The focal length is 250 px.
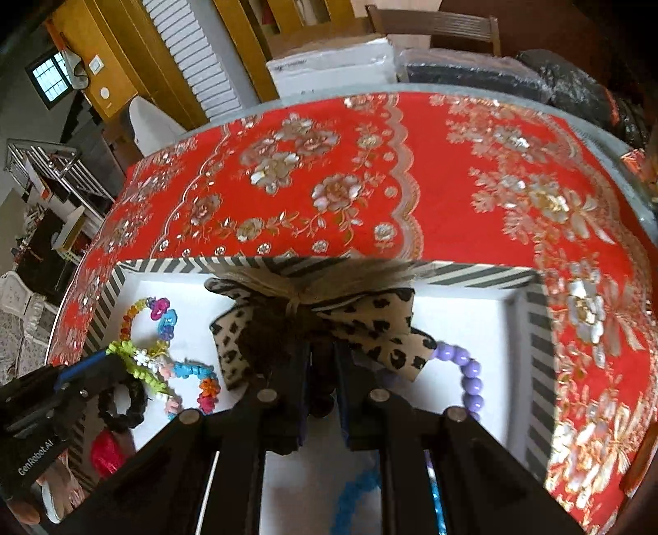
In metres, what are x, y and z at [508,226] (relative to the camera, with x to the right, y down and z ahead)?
(0.144, -0.042, 0.146)

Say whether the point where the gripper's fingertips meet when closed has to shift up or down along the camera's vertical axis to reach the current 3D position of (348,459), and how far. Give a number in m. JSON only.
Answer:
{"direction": "down", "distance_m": 0.055}

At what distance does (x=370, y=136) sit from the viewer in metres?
0.238

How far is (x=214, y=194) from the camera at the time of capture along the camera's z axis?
0.845 feet

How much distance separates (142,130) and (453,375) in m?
1.198

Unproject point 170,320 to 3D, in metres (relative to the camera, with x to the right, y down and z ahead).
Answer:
(-0.120, 0.032, 0.178)

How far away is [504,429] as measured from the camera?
0.088 metres

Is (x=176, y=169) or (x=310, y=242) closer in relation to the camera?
(x=310, y=242)

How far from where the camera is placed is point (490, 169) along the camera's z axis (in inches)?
6.93

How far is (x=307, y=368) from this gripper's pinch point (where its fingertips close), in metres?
0.037

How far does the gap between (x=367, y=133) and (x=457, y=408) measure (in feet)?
0.890

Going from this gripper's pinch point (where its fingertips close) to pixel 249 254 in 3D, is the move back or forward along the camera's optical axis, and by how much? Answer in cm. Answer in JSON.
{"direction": "forward", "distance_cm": 6.6}

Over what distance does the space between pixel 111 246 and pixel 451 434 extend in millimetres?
448

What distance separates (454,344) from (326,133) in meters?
0.260

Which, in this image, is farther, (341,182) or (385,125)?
(385,125)

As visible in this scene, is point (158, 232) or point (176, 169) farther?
point (176, 169)

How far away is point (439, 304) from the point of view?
132 mm

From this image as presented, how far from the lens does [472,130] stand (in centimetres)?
20.9

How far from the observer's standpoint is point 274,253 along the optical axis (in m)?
0.188

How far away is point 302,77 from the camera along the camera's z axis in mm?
389

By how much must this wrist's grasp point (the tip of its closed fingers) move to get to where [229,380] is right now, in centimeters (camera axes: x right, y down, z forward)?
(-5.6, 2.5, 1.1)

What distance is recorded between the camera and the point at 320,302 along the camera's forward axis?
12.9cm

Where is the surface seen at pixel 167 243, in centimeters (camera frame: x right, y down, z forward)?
(-16.5, -4.2, 24.1)

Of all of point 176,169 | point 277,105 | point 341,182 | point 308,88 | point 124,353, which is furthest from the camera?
point 308,88

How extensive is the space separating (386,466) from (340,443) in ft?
0.242

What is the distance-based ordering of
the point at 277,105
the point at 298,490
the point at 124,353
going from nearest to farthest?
1. the point at 298,490
2. the point at 124,353
3. the point at 277,105

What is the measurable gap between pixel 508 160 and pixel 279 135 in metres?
0.274
